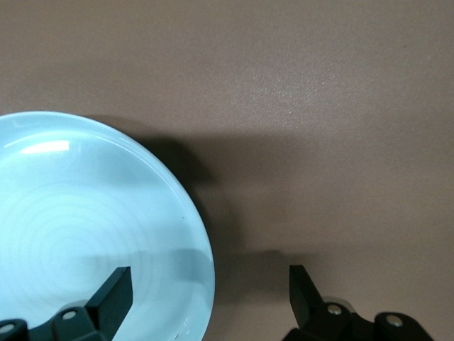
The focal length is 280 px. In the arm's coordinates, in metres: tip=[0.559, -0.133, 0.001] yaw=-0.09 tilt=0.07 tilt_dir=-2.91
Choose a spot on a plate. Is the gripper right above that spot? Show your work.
Plate: pixel (85, 227)
Spot straight below the gripper: (210, 271)
Error right in the picture ≈ -0.079 m
Error up in the picture ≈ 0.024 m
Picture right, in the arm's axes = (cos(yaw), sin(yaw)) = (cos(-0.09), sin(-0.09)) = (0.996, -0.090)
Picture up, in the arm's axes = (-sin(yaw), cos(yaw)) = (0.090, 0.996)
Move = error right × picture right + error up × picture up = -0.079 × (0.996, -0.090) + 0.024 × (0.090, 0.996) = (-0.077, 0.031) m
Target = tip + move = (0.559, -0.133) + (-0.077, 0.031) = (0.482, -0.102) m
Length of the move = √((-0.077)² + 0.031²) = 0.083 m
Lined up (within 0.02 m)? 0.083 ≥ 0.02, so no
